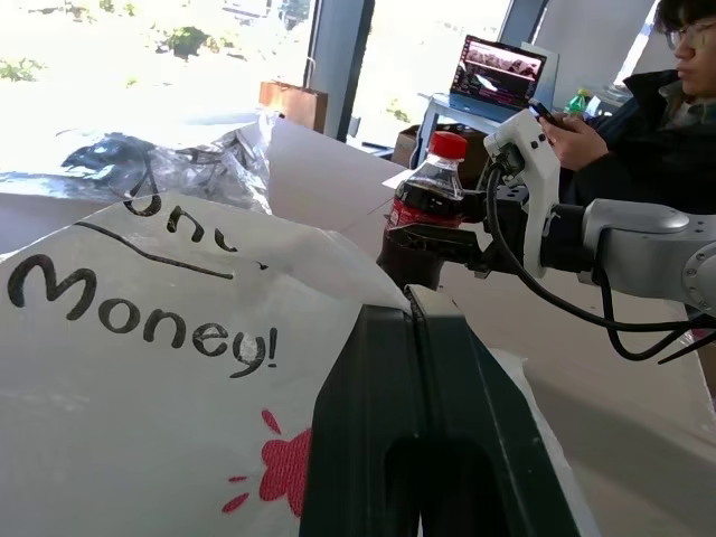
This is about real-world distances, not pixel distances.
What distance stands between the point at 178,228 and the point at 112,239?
0.017 m

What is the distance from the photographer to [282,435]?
0.110 meters

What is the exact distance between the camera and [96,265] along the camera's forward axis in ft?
0.365

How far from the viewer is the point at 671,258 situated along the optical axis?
0.881 feet

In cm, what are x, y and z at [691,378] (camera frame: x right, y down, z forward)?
(31.3, 10.2, 41.1)

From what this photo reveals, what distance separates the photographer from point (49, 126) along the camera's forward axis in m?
0.524

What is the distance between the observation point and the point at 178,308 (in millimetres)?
116

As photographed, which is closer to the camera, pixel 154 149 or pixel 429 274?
pixel 429 274

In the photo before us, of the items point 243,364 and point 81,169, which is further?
point 81,169

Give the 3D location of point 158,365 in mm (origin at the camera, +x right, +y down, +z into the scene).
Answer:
(-52, 25, 114)

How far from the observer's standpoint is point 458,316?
3.12 inches

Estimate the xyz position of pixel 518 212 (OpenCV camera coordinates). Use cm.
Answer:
(11.0, -4.1, 30.5)

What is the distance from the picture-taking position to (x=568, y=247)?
0.970 ft

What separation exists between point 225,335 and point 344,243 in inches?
1.59

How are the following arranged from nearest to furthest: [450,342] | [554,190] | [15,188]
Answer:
[450,342] < [554,190] < [15,188]

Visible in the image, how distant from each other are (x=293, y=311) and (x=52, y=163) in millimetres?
475

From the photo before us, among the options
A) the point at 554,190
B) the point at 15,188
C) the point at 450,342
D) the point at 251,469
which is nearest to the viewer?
the point at 450,342

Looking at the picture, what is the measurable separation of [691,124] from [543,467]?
1118 mm

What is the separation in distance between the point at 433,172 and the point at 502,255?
0.082 m

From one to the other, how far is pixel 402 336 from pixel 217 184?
1.521 feet

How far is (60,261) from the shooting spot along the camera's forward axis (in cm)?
10.9

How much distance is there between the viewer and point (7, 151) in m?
0.459

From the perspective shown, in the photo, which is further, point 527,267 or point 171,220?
point 527,267
